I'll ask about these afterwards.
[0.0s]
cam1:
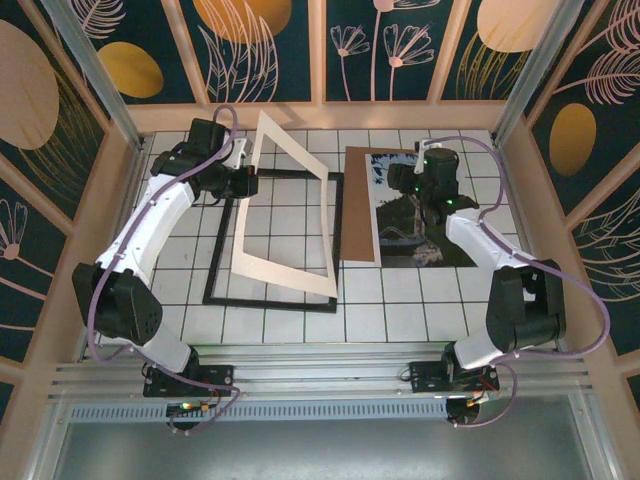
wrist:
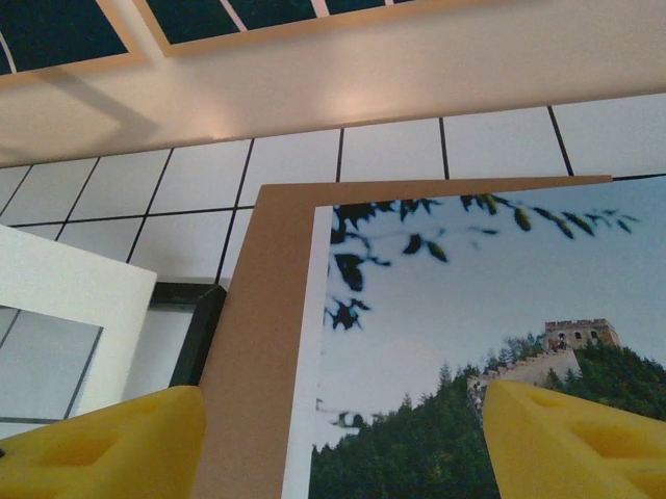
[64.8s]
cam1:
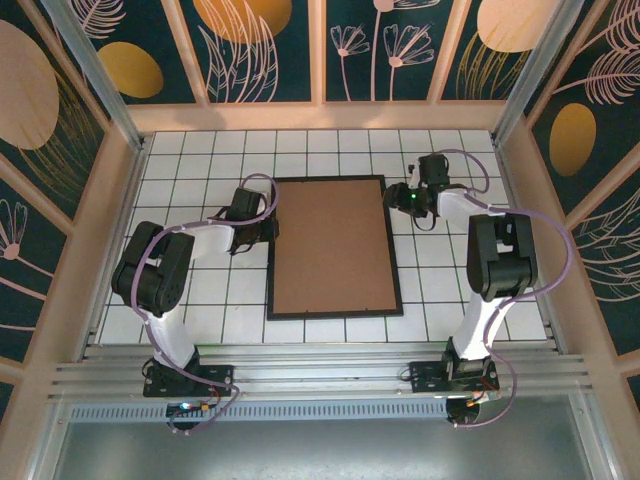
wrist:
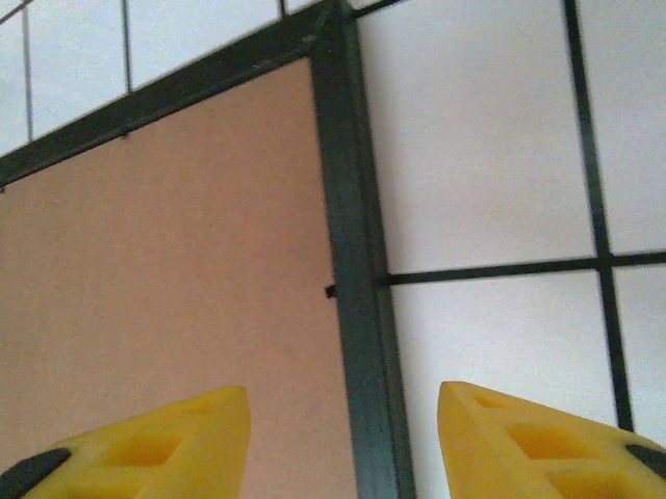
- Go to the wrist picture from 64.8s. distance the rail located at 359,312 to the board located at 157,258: 11.2 cm
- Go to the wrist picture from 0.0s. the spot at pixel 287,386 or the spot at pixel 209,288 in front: the spot at pixel 287,386
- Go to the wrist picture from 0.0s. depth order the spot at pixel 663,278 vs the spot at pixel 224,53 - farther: the spot at pixel 224,53
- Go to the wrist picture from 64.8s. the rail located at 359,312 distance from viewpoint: 14.6 cm
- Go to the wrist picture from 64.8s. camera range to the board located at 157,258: 20.2 cm
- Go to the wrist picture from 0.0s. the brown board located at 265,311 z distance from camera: 32.8 cm
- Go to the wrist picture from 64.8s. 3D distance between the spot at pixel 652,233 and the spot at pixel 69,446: 14.1 cm
